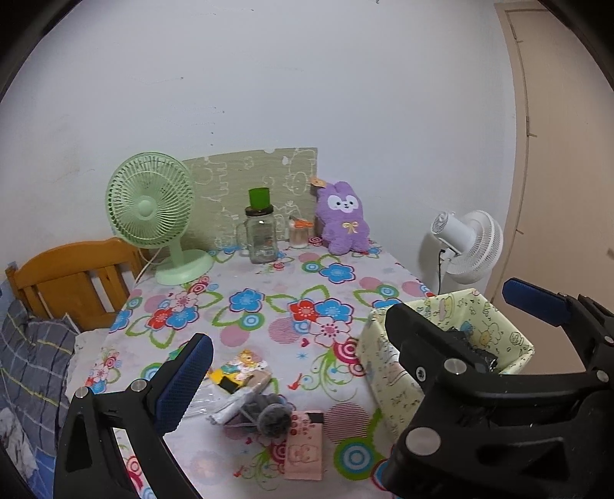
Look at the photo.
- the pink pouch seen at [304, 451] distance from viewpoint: 20cm
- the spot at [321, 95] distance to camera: 55cm
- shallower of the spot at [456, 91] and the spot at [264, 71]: the spot at [264, 71]
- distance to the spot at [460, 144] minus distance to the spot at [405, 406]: 53cm
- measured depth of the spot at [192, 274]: 53cm
